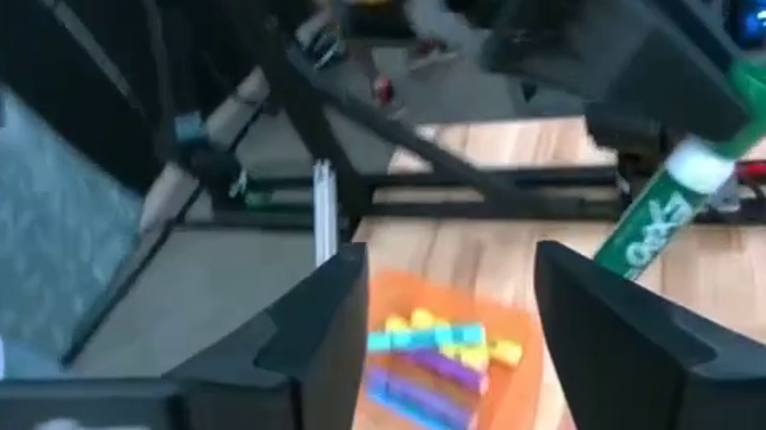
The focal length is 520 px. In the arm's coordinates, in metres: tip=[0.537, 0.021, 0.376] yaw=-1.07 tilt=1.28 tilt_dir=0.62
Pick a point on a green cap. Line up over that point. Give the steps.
Green cap: pixel (763, 82)
Going straight down, the gripper lands: below the image
Gap right in the image ≈ 0.086 m
Gap up in the image ≈ 0.055 m
Image right, in the arm's axes = (cos(yaw), sin(yaw)) = (cos(-1.07), sin(-1.07)) = (0.480, -0.877)
Image up, in the arm's axes = (-sin(yaw), cos(yaw)) = (0.877, 0.480)
Move = gap right · image right + gap up · image up = 0.086 · (0.480, -0.877) + 0.055 · (0.877, 0.480) = (0.090, -0.049) m
Goal = tip + move = (0.537, 0.021) + (0.090, -0.049) = (0.627, -0.028) m
Distance to move = √(0.090² + (-0.049)²) = 0.102 m
Already lined up (within 0.02 m)? 0.102 ≥ 0.02, so no
